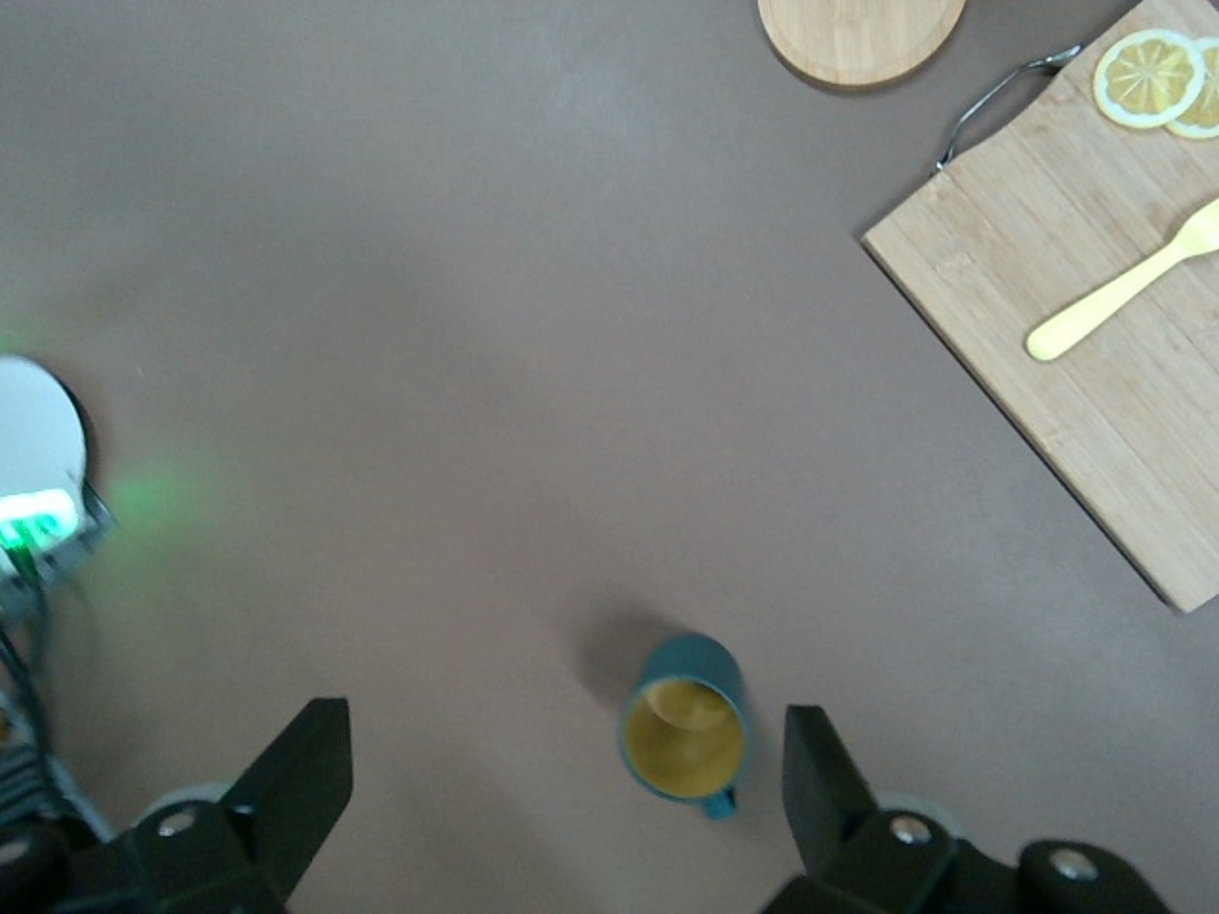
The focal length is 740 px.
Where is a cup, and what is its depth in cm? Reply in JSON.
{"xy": [682, 732], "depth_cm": 52.2}
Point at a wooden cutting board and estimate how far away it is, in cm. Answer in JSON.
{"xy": [1069, 195], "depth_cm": 47.1}
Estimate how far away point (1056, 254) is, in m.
0.47
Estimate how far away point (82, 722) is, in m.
0.64
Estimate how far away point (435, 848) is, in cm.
59.6
